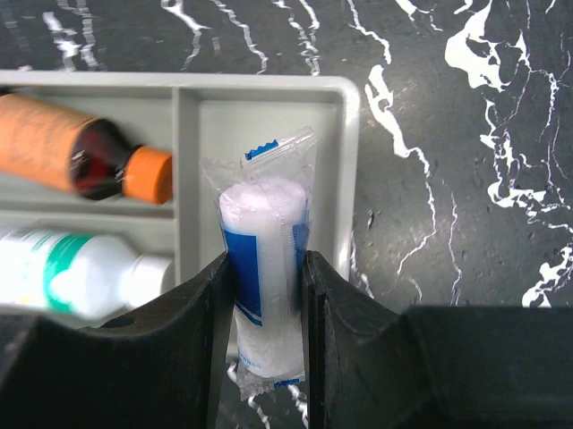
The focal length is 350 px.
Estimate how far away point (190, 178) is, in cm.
19.1
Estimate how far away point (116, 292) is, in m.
0.183
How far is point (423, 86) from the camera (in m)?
0.190
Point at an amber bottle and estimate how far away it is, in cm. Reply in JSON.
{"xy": [54, 152], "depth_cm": 16.5}
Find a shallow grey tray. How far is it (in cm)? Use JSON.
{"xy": [269, 82], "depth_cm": 16.4}
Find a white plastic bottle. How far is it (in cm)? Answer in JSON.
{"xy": [81, 273], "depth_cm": 17.6}
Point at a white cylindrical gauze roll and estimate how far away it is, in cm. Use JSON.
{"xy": [266, 223], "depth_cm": 11.5}
